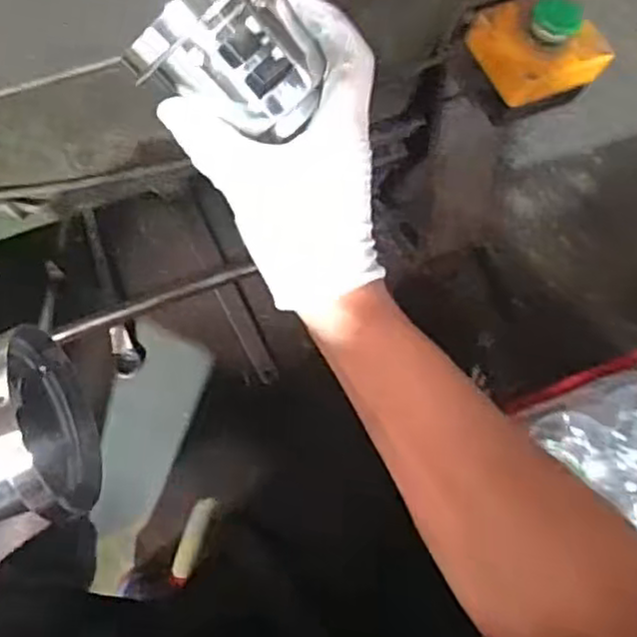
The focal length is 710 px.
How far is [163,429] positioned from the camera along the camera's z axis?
44.84 inches

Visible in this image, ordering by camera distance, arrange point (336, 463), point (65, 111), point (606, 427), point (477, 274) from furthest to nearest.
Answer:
point (477, 274) > point (606, 427) > point (336, 463) > point (65, 111)

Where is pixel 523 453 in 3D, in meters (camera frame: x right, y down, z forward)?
(0.087, 0.055, 0.345)

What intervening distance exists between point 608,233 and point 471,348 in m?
0.338

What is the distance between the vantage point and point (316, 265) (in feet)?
1.112

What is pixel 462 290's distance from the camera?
4.417ft

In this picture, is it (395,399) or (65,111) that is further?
(65,111)

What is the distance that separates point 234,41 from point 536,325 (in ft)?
3.797

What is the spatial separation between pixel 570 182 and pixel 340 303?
1.157 meters

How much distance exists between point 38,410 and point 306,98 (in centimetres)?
21.6

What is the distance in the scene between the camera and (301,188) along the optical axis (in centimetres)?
33.3

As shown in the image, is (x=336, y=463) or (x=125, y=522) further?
(x=125, y=522)

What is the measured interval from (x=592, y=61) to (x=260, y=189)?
338mm

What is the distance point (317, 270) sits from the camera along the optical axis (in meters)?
0.339

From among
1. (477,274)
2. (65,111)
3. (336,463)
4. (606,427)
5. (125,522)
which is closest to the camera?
(65,111)

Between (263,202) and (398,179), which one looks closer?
(263,202)

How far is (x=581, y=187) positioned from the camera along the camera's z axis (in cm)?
137.9

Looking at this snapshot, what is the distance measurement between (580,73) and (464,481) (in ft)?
1.134

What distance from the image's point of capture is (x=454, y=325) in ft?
4.405

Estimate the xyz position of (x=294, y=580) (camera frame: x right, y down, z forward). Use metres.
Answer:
(-0.020, 0.168, 0.509)

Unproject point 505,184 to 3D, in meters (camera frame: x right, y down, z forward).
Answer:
(0.343, -0.259, 1.369)

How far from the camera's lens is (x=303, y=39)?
325 mm

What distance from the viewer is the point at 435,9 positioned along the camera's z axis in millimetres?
538
